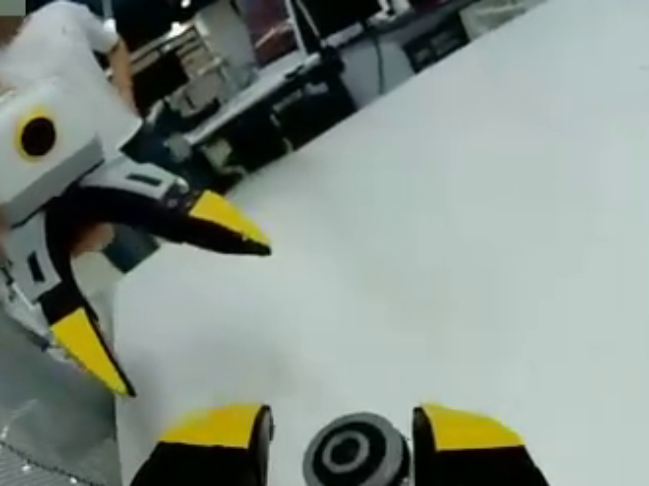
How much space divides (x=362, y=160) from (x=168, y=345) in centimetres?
28.2

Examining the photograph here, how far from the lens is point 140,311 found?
16.08 inches

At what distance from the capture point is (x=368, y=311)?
24.3 centimetres

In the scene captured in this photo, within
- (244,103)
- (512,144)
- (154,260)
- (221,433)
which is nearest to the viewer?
(221,433)

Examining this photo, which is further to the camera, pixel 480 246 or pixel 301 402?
pixel 480 246

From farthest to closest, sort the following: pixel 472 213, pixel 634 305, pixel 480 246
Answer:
pixel 472 213, pixel 480 246, pixel 634 305

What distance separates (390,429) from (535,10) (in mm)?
994

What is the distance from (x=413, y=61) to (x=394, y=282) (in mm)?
1848

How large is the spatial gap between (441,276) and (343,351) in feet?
0.233

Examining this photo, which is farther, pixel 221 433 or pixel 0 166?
pixel 0 166

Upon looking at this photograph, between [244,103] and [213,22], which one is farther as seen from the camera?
[213,22]

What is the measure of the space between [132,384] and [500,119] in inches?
16.24

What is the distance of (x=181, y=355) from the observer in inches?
11.85

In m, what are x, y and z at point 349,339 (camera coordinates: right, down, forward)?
(0.014, 0.055, 0.232)

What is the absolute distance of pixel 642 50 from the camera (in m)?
0.338

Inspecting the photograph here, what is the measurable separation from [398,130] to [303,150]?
177mm

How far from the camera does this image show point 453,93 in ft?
1.673

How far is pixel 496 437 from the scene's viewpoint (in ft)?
0.269

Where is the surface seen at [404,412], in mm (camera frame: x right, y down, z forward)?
(35, 76, 173)

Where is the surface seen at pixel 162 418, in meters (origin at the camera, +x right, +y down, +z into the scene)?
(-0.108, 0.119, 0.246)

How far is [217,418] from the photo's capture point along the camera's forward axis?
9.9 cm

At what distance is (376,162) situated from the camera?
43.1cm

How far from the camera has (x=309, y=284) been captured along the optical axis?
30.0cm
